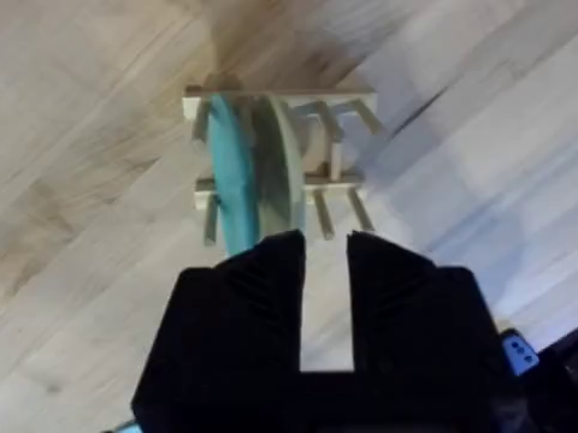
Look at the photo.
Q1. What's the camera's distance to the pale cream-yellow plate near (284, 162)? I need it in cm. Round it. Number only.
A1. 22

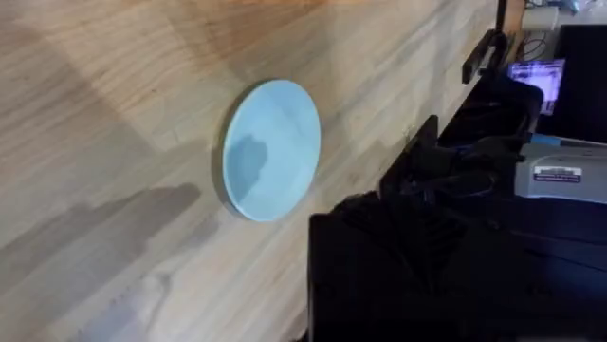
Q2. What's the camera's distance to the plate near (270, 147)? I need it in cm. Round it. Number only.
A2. 28

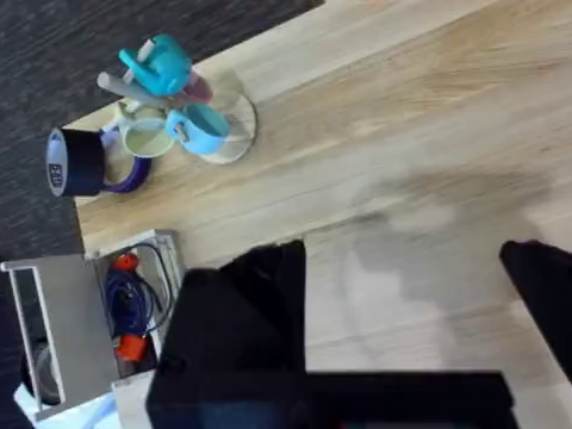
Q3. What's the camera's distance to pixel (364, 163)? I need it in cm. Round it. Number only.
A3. 52

